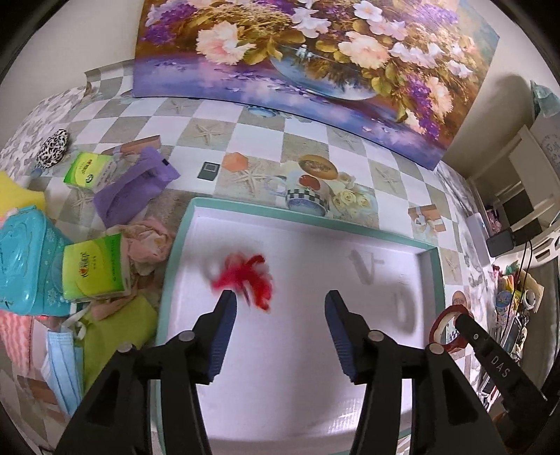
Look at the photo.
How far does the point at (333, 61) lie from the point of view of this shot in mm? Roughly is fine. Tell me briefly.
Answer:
The depth at the point at (333, 61) is 223 millimetres.
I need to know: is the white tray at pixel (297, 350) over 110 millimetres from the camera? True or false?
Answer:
True
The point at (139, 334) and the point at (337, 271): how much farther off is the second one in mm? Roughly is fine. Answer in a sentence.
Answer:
The extra depth of the point at (337, 271) over the point at (139, 334) is 77 millimetres.
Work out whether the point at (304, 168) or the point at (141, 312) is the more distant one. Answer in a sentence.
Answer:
As for the point at (304, 168) and the point at (141, 312), the farther away is the point at (304, 168).
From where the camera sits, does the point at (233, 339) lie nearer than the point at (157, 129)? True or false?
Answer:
True
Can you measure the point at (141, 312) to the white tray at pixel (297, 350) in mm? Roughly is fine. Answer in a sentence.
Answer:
The point at (141, 312) and the white tray at pixel (297, 350) sit about 139 millimetres from each other.
